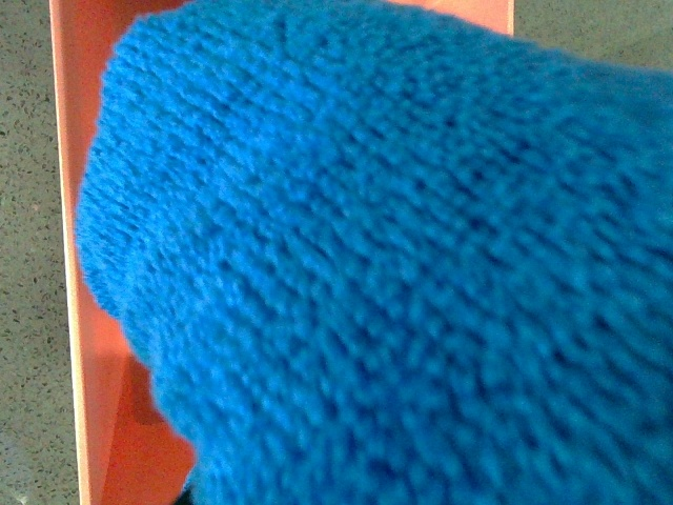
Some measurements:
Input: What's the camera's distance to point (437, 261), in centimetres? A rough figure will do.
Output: 9cm
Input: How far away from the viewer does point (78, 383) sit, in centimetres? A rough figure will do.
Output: 18cm
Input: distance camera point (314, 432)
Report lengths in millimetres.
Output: 86mm
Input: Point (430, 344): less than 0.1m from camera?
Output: Yes
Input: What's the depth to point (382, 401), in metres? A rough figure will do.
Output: 0.09m
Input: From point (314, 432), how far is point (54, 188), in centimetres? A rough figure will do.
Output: 26cm
